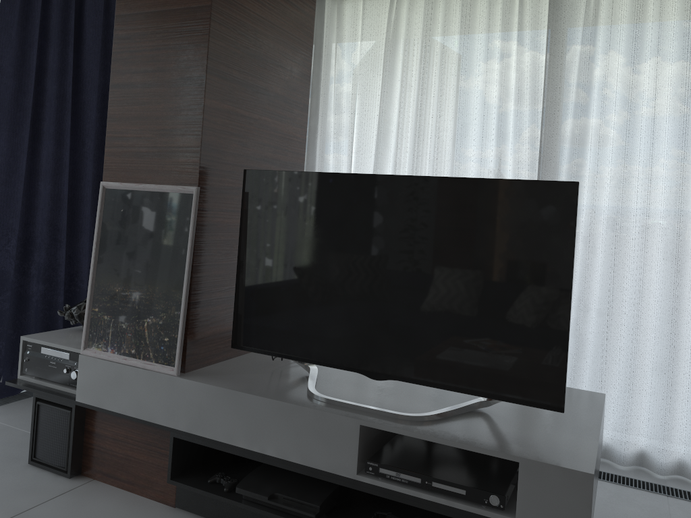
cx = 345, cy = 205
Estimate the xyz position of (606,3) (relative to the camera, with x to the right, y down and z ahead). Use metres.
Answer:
(1.34, -1.03, 3.05)

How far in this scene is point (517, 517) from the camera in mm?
1650

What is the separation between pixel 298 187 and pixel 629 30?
1.93 meters

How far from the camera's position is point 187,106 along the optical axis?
2.28 metres

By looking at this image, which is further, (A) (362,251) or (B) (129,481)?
(B) (129,481)

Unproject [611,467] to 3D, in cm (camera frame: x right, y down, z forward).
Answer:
(130, 127, 291)

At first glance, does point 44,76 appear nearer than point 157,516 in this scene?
No

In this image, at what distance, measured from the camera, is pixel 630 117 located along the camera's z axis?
292 cm

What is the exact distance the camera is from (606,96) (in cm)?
301

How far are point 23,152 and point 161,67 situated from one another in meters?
1.51

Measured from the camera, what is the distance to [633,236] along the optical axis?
9.69ft

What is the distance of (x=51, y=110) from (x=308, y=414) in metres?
2.61

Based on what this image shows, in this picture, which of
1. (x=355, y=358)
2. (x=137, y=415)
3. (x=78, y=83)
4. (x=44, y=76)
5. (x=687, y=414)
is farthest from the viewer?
(x=78, y=83)

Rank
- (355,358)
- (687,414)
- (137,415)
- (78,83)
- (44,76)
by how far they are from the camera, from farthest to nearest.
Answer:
(78,83), (44,76), (687,414), (137,415), (355,358)

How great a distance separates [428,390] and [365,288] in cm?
49

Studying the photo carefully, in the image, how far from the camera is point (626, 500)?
2552 millimetres

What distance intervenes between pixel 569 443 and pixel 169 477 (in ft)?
4.60

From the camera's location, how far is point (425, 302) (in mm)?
2001

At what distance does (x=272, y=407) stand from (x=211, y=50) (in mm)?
1322

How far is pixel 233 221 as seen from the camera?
2454mm

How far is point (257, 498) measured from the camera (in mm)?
2014

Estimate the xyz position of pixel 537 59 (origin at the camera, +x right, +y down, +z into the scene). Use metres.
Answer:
(1.02, -0.78, 3.18)

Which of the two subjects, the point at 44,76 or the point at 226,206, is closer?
the point at 226,206
